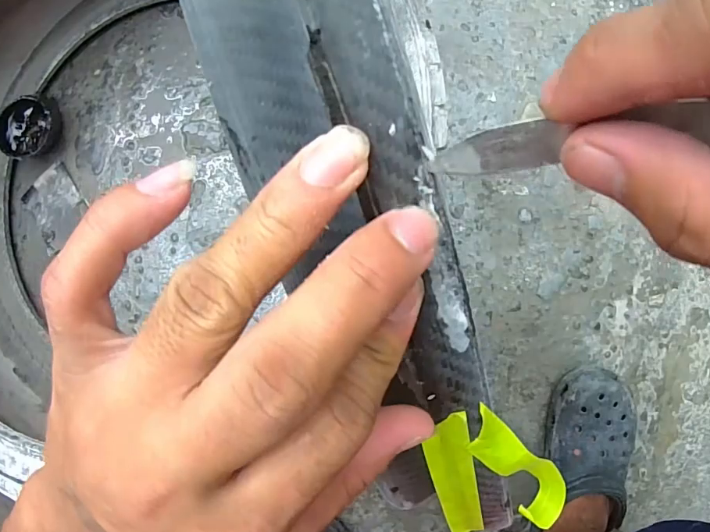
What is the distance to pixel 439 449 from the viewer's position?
0.545ft

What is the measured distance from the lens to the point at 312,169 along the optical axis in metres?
0.10

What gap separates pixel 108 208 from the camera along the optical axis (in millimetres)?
97

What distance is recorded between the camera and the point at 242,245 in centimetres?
10.4

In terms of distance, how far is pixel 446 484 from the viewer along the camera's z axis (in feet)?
0.60

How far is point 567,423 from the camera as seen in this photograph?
0.45 m

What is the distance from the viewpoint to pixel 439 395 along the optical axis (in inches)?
5.92

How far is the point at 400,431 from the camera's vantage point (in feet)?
0.47
